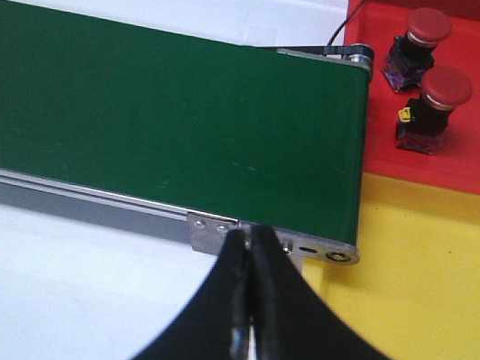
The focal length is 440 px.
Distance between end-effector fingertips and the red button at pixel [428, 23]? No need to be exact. About 33 cm.
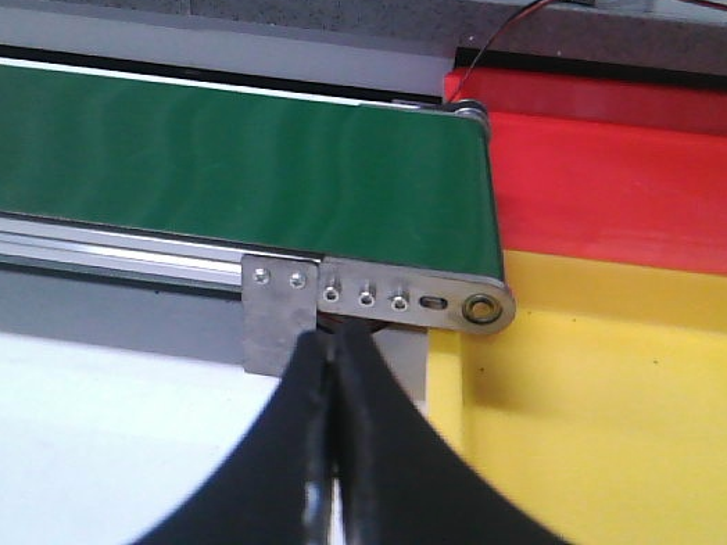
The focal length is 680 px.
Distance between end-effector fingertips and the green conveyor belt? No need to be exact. About 23 cm.
